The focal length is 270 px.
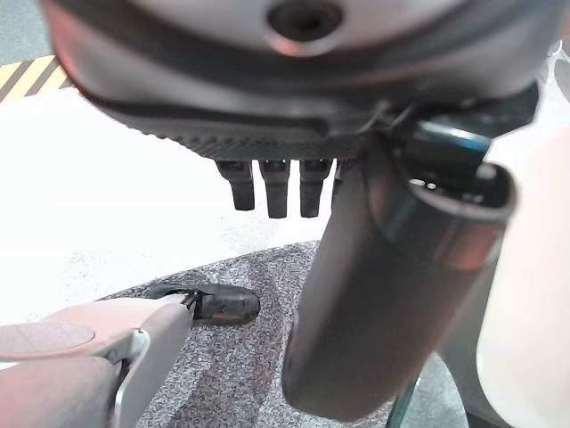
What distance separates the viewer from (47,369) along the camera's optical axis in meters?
0.130

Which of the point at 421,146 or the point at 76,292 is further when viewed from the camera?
the point at 76,292

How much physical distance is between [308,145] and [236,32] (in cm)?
3.0

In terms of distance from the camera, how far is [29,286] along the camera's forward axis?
45.9 centimetres

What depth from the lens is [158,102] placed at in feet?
0.177

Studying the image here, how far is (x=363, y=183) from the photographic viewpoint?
0.065 metres

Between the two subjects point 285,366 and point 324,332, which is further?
point 285,366

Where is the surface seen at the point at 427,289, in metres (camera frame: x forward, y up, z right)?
(0.064, -0.015, 0.031)

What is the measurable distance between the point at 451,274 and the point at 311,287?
0.045 metres

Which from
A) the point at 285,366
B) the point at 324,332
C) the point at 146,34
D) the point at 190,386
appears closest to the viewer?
the point at 146,34

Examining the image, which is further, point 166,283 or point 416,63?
point 166,283

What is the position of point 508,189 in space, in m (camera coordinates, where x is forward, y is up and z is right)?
(0.065, 0.009, 0.051)

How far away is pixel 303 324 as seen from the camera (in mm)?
94

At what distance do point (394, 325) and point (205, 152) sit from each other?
0.234 feet

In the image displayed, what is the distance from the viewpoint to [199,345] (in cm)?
48.4

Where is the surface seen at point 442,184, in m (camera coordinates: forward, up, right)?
(0.061, 0.009, 0.033)

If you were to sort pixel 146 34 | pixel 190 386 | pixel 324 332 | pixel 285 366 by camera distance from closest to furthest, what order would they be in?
pixel 146 34, pixel 324 332, pixel 285 366, pixel 190 386

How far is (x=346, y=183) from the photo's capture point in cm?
7.3

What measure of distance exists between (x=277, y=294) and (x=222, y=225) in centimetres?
17.8

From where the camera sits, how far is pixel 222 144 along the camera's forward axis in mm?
70

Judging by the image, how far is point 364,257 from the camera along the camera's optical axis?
0.217ft

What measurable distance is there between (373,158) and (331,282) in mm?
37

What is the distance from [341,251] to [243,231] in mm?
488
